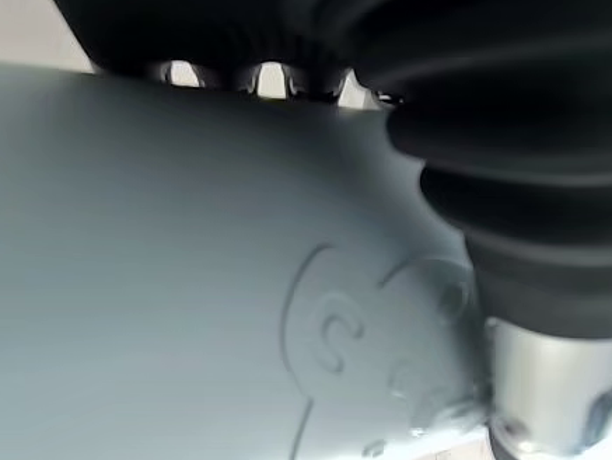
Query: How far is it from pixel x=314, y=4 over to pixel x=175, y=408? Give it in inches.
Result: 2.5 in
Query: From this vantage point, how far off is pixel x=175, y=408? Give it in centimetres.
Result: 6.5 cm
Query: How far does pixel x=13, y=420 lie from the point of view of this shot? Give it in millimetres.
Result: 57 mm
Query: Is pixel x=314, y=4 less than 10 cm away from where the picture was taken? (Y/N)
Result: Y
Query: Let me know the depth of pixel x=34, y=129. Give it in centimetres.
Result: 6.9 cm
